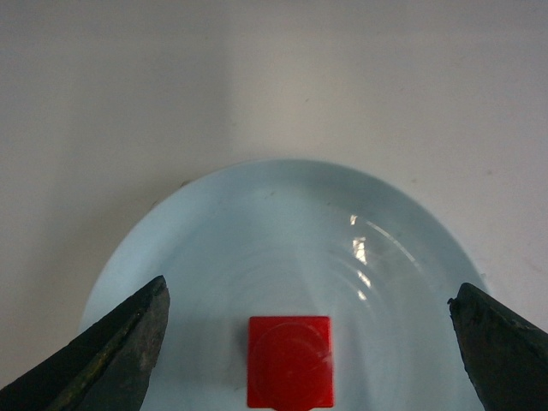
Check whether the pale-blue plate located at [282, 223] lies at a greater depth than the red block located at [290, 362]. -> yes
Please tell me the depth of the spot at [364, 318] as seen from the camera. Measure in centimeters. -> It's about 16.3 cm away.
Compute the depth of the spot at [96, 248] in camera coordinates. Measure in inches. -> The spot at [96, 248] sits about 7.1 in away.
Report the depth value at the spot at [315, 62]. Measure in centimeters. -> The camera is 22.3 cm from the spot at [315, 62].
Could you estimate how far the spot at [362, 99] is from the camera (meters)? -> That's 0.213 m.
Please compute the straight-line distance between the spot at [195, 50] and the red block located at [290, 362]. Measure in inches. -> My estimate is 8.0 in.
